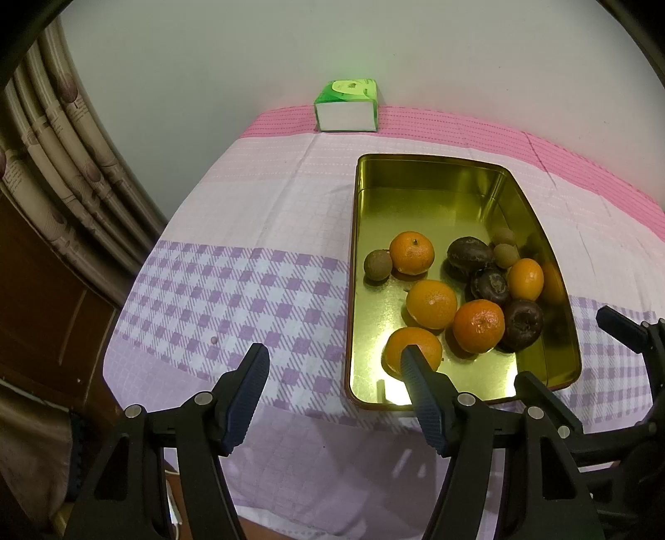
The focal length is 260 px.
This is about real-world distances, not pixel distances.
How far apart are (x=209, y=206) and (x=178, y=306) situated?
5.69 inches

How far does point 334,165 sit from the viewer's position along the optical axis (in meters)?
0.312

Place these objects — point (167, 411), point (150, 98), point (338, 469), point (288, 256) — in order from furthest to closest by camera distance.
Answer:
point (150, 98), point (288, 256), point (338, 469), point (167, 411)

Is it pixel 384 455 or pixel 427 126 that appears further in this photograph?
pixel 427 126

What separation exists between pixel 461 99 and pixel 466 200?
0.947 feet

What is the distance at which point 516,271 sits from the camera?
0.581ft

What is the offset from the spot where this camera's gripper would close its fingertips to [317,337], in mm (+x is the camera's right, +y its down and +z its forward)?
(-12, 10, 67)

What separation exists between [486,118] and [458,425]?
545 mm

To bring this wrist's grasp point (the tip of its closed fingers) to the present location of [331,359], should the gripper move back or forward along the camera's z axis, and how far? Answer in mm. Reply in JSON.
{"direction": "forward", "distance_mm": 57}

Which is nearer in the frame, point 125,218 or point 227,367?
point 227,367

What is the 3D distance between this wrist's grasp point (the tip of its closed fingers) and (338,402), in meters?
0.067

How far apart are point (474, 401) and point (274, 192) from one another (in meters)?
0.295

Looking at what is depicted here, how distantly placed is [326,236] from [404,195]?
0.102m

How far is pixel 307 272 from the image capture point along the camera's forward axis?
228 millimetres

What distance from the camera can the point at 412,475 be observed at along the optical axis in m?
0.134

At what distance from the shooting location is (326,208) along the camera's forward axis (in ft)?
0.880

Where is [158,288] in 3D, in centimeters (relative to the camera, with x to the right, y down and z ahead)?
(-19.9, 0.9, 24.2)

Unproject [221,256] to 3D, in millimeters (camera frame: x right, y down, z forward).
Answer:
(-118, -25, 251)

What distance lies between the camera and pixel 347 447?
152mm

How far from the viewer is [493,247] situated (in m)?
0.218

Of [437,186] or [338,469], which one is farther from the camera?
[437,186]

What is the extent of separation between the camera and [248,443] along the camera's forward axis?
0.158m

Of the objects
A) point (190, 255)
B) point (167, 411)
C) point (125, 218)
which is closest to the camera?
point (167, 411)

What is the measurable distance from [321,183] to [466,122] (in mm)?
327

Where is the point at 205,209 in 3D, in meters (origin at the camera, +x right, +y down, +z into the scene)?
(-0.169, -0.094, 0.299)

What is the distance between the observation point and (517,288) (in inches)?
6.87

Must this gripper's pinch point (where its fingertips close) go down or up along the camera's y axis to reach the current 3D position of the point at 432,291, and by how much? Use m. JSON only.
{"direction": "up", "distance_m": 0.027}
